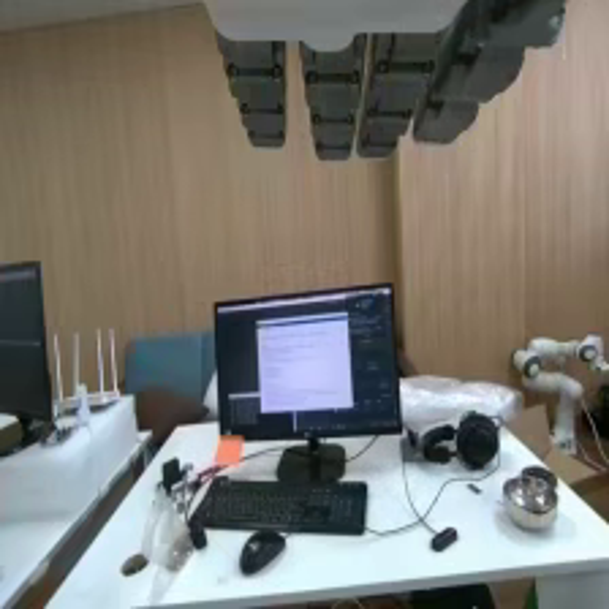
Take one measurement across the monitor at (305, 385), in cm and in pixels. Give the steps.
True span ≈ 53.7 cm
Opposite edges: (218, 391), (397, 379)
Span in the image = √((397 - 218)² + (391 - 379)²) = 179 px
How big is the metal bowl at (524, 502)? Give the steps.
True span ≈ 10.6 cm
Opposite edges: (504, 502), (555, 502)
Span in the image = 555 - 504 = 51 px
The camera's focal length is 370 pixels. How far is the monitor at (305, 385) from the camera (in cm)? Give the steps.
Depth = focal length × true span / span in the image = 370 × 53.7 / 179 = 111.0 cm
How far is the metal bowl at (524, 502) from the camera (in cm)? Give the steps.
Depth = focal length × true span / span in the image = 370 × 10.6 / 51 = 76.9 cm
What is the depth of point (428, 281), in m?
2.58
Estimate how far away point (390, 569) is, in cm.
76.3
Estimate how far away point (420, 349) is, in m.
2.61
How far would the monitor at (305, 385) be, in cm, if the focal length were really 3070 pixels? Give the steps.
Depth = focal length × true span / span in the image = 3070 × 53.7 / 179 = 921.0 cm
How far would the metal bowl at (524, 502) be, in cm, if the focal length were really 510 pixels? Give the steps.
Depth = focal length × true span / span in the image = 510 × 10.6 / 51 = 106.0 cm
